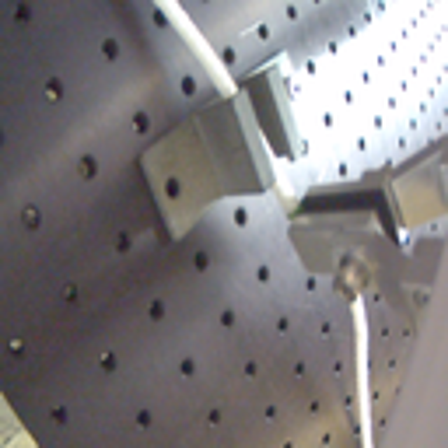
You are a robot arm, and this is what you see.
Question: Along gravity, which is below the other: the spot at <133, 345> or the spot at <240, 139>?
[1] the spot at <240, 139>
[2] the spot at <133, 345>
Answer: [2] the spot at <133, 345>

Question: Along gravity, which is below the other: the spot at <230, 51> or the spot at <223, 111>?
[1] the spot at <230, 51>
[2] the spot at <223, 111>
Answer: [1] the spot at <230, 51>

